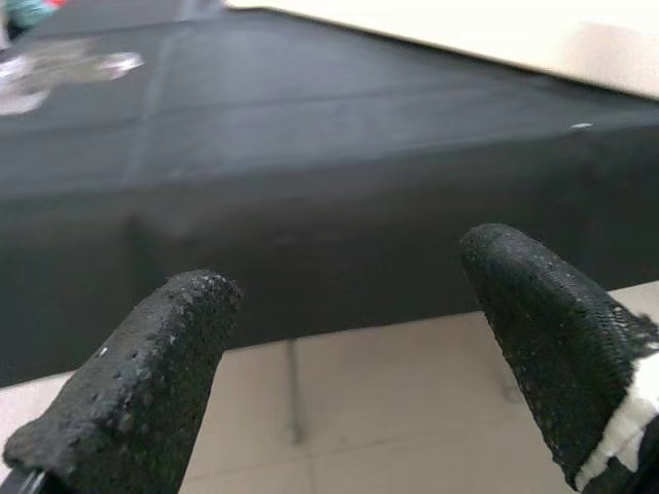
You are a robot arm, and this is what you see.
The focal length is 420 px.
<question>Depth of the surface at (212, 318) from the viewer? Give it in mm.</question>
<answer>86</answer>
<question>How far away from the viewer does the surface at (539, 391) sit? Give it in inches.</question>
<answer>2.9</answer>
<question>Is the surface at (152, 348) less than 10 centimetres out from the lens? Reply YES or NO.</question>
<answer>YES</answer>
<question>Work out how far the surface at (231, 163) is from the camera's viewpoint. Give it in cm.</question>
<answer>21.3</answer>
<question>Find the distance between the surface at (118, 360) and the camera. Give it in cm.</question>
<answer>6.2</answer>
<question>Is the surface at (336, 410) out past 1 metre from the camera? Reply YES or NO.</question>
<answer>NO</answer>
